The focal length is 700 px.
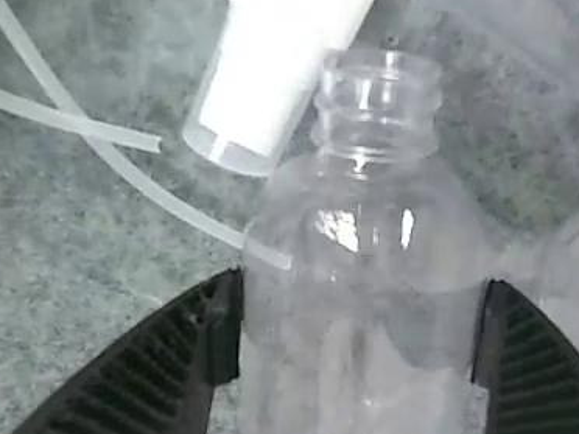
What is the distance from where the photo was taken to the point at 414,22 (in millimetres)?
122

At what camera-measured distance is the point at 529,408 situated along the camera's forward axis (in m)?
0.097

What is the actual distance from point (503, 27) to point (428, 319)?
2.10 inches

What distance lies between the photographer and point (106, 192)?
0.139 m

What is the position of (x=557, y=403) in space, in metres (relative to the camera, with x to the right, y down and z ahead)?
(0.037, 0.026, 0.097)

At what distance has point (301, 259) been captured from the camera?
4.69 inches

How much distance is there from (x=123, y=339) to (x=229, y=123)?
0.038 meters

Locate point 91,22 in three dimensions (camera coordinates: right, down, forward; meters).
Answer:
(-0.035, -0.034, 0.124)

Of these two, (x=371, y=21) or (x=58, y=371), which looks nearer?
(x=371, y=21)

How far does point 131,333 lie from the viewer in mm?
112

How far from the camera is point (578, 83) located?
126 mm

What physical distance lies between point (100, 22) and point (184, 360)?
2.38 inches

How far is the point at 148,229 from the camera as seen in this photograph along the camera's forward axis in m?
0.142

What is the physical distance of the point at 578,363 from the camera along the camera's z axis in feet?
0.340

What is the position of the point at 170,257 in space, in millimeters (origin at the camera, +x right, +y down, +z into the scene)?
(-24, 8, 145)

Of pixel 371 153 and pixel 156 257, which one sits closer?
pixel 371 153

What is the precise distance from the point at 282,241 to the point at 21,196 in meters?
0.055

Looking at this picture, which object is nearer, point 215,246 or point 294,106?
point 294,106

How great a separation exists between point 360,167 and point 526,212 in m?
0.041

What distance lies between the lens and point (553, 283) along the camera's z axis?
5.63 inches

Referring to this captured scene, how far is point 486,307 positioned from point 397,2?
0.056 metres
